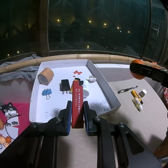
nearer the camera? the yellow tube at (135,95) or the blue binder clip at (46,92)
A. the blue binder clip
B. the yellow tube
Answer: A. the blue binder clip
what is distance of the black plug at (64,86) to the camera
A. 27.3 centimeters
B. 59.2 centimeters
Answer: A. 27.3 centimeters
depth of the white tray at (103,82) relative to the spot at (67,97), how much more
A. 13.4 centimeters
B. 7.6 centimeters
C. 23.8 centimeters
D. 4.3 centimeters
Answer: D. 4.3 centimeters
